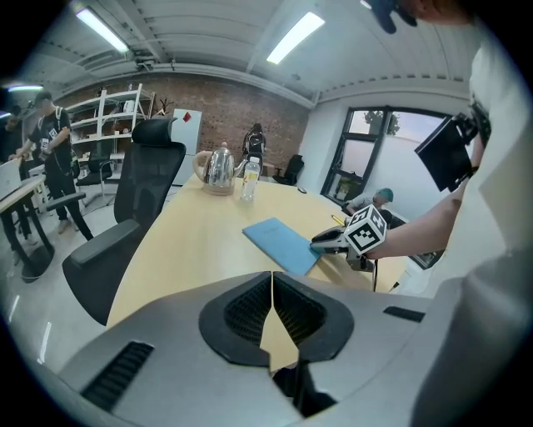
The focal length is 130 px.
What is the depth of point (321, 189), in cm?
284.5
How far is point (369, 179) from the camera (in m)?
1.828
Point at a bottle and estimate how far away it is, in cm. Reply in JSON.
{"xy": [252, 168], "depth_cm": 52.9}
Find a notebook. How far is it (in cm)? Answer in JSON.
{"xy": [278, 240], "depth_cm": 36.5}
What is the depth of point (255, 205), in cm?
55.9
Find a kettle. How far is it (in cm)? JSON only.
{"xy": [219, 173], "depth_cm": 53.7}
